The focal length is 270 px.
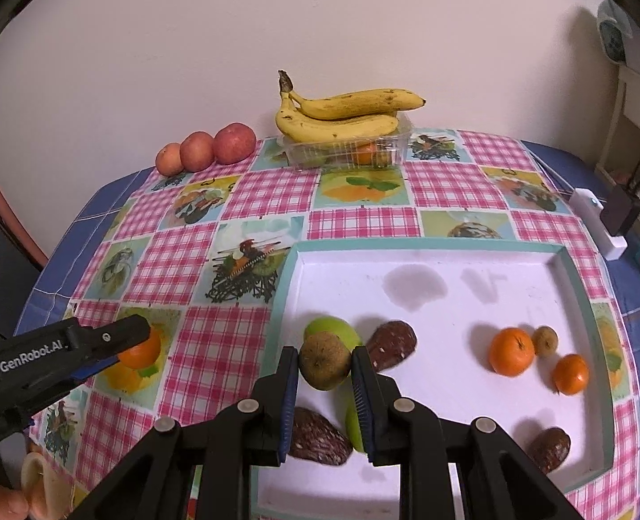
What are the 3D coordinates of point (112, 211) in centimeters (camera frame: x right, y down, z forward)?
(-46.2, -12.2, 47.6)

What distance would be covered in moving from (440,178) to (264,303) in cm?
27.5

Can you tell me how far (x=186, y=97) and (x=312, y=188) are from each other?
14.79 inches

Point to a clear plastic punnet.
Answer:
(345, 150)

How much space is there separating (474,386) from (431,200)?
0.212 metres

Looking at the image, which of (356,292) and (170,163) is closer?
(356,292)

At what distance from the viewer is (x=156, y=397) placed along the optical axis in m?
0.205

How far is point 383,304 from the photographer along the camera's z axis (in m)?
0.232

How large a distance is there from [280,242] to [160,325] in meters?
0.167

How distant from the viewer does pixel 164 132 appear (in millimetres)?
506

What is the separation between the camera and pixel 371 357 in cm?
16.9

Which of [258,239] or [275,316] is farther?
[258,239]

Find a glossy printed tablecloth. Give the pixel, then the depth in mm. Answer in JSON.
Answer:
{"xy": [243, 187], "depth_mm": 388}

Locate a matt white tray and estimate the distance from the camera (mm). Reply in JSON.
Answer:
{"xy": [500, 285], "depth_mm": 221}

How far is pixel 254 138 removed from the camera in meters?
0.455

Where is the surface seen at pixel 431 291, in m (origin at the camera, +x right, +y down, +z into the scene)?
(0.102, 0.027, 0.232)

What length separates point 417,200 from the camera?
0.304m

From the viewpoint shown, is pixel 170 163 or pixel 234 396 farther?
pixel 170 163

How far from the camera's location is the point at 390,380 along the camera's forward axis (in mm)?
91

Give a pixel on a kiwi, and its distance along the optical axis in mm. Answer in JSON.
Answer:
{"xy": [323, 365], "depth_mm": 109}

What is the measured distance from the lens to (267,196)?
14.07 inches
